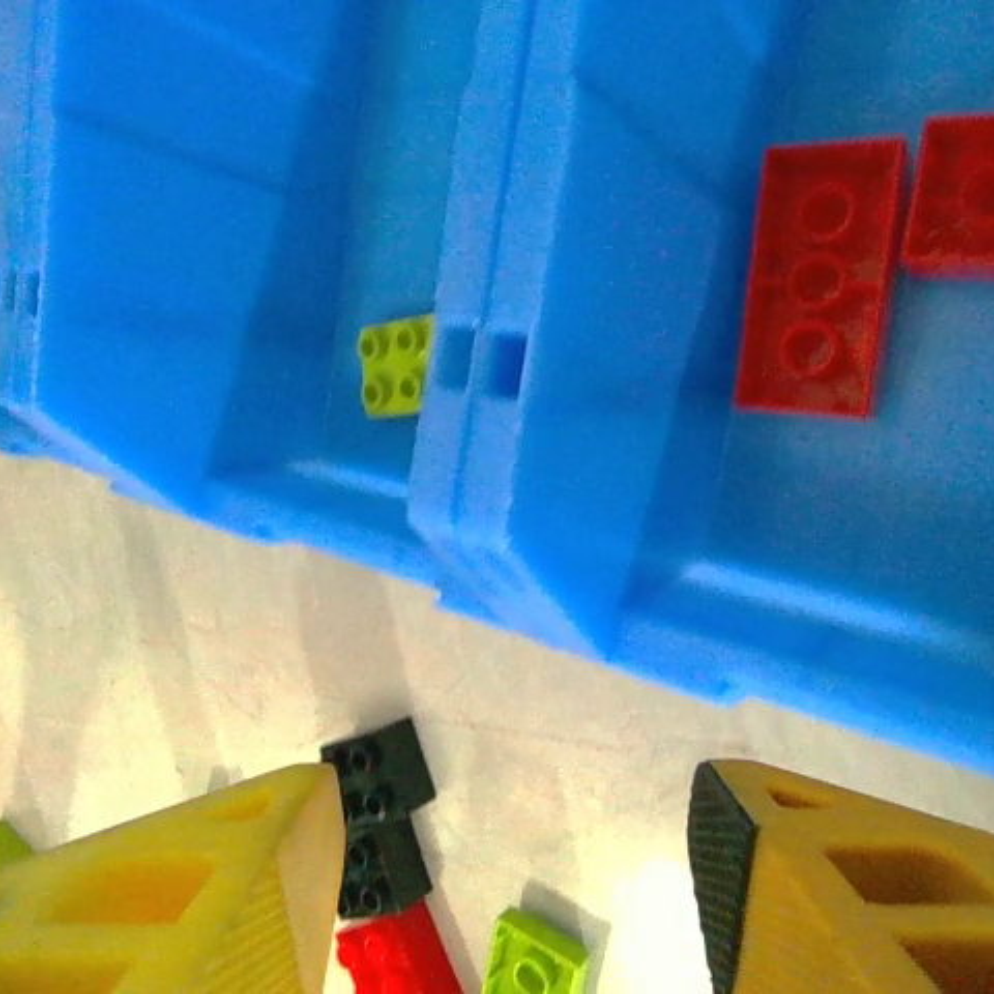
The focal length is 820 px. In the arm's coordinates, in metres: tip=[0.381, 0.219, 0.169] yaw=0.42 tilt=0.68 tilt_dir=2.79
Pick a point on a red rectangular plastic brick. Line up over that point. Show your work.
Red rectangular plastic brick: pixel (829, 206)
Spot straight below the gripper: (744, 654)
Error right in the image ≈ 0.014 m
Error up in the image ≈ 0.105 m
Image right, in the arm's axes = (cos(yaw), sin(yaw)) = (cos(0.42), sin(0.42)) = (0.913, 0.408)
Image up, in the arm's axes = (-sin(yaw), cos(yaw)) = (-0.408, 0.913)
Move = error right · image right + error up · image up = 0.014 · (0.913, 0.408) + 0.105 · (-0.408, 0.913) = (-0.030, 0.102) m
New position = tip + move = (0.381, 0.219) + (-0.030, 0.102) = (0.351, 0.321) m
Length of the move = √((-0.030)² + 0.102²) = 0.106 m
Lined up already (within 0.02 m)? 0.106 ≥ 0.02, so no
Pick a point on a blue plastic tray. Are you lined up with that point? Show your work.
Blue plastic tray: pixel (939, 574)
Spot straight below the gripper: (744, 654)
Error right in the image ≈ 0.036 m
Error up in the image ≈ 0.014 m
Image right, in the arm's axes = (cos(yaw), sin(yaw)) = (cos(0.42), sin(0.42)) = (0.913, 0.408)
Image up, in the arm's axes = (-sin(yaw), cos(yaw)) = (-0.408, 0.913)
Move = error right · image right + error up · image up = 0.036 · (0.913, 0.408) + 0.014 · (-0.408, 0.913) = (0.027, 0.027) m
New position = tip + move = (0.381, 0.219) + (0.027, 0.027) = (0.408, 0.246) m
Length of the move = √(0.027² + 0.027²) = 0.038 m
Lined up (within 0.02 m)? 0.038 ≥ 0.02, so no
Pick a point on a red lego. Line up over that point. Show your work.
Red lego: pixel (392, 953)
Spot straight below the gripper: (744, 654)
Error right in the image ≈ -0.138 m
Error up in the image ≈ -0.128 m
Image right, in the arm's axes = (cos(yaw), sin(yaw)) = (cos(0.42), sin(0.42)) = (0.913, 0.408)
Image up, in the arm's axes = (-sin(yaw), cos(yaw)) = (-0.408, 0.913)
Move = error right · image right + error up · image up = -0.138 · (0.913, 0.408) + (-0.128) · (-0.408, 0.913) = (-0.074, -0.173) m
New position = tip + move = (0.381, 0.219) + (-0.074, -0.173) = (0.307, 0.046) m
Length of the move = √((-0.074)² + (-0.173)²) = 0.188 m
Lined up already (within 0.02 m)? 0.188 ≥ 0.02, so no
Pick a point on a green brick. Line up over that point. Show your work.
Green brick: pixel (535, 957)
Spot straight below the gripper: (744, 654)
Error right in the image ≈ -0.083 m
Error up in the image ≈ -0.116 m
Image right, in the arm's axes = (cos(yaw), sin(yaw)) = (cos(0.42), sin(0.42)) = (0.913, 0.408)
Image up, in the arm's axes = (-sin(yaw), cos(yaw)) = (-0.408, 0.913)
Move = error right · image right + error up · image up = -0.083 · (0.913, 0.408) + (-0.116) · (-0.408, 0.913) = (-0.028, -0.140) m
New position = tip + move = (0.381, 0.219) + (-0.028, -0.140) = (0.353, 0.079) m
Length of the move = √((-0.028)² + (-0.140)²) = 0.143 m
Lined up already (within 0.02 m)? 0.143 ≥ 0.02, so no
